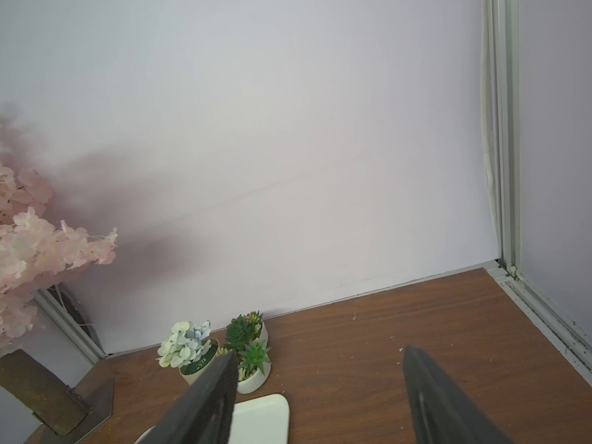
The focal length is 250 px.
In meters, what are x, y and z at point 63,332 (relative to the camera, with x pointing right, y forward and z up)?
(-0.689, 0.787, -0.306)

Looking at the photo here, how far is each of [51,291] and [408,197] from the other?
989 millimetres

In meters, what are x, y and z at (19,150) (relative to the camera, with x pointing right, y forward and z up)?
(-0.599, 0.586, 0.145)

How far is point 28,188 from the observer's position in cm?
57.9

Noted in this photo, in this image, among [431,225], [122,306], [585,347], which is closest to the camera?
[585,347]

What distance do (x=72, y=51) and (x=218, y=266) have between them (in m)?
0.48

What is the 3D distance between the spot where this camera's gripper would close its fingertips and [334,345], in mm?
449

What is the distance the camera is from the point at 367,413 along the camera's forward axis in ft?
1.20

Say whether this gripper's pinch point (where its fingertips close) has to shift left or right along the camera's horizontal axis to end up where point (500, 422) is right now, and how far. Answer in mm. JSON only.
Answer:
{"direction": "right", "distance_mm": 249}

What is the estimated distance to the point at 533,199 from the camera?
404 mm

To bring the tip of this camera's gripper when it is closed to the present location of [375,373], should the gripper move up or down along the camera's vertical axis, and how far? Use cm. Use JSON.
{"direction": "down", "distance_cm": 19.0}

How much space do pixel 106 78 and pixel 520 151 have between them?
0.77 m

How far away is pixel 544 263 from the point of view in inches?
16.28

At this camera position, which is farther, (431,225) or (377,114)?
(431,225)

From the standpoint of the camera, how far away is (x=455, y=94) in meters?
0.43

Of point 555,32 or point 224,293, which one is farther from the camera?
point 224,293

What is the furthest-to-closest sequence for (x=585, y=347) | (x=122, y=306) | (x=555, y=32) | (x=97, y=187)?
(x=122, y=306)
(x=97, y=187)
(x=585, y=347)
(x=555, y=32)

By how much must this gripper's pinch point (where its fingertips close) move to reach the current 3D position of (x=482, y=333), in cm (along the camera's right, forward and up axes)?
(30.8, 30.2, -12.4)

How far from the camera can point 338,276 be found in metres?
0.60

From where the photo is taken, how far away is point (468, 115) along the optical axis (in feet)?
1.45

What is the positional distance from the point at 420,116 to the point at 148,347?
36.13 inches

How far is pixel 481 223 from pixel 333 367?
0.41 m

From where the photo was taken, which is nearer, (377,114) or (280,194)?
(377,114)

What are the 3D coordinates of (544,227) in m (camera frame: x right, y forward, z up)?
(0.426, 0.396, -0.009)

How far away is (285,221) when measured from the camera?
22.39 inches

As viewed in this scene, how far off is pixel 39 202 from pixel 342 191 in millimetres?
669

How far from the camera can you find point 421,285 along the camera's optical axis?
21.24 inches
